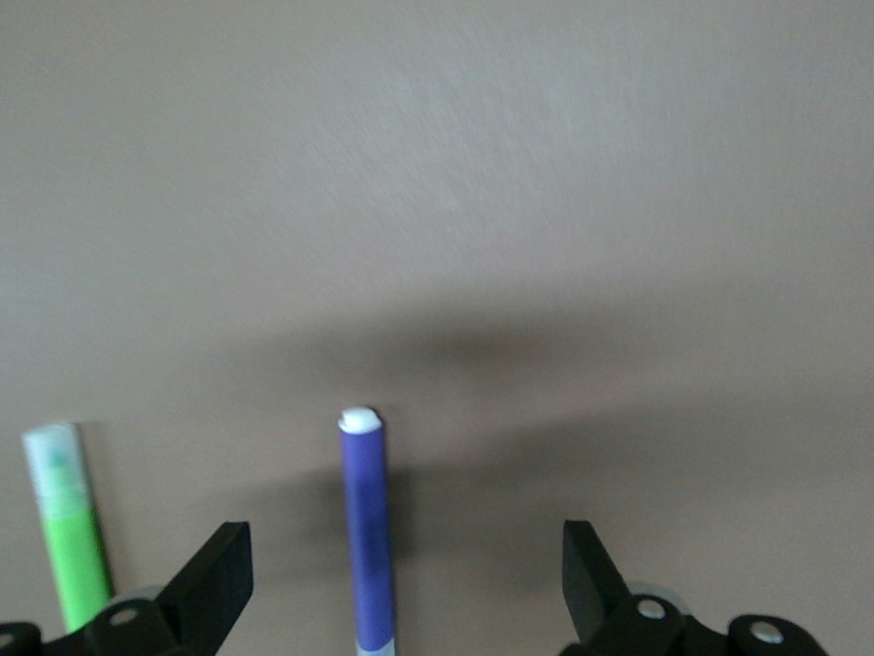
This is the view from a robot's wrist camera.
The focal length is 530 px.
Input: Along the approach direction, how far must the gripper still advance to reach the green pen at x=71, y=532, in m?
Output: 0.044 meters
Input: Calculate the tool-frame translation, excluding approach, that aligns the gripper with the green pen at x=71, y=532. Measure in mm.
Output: 138 millimeters left, then 21 millimeters down
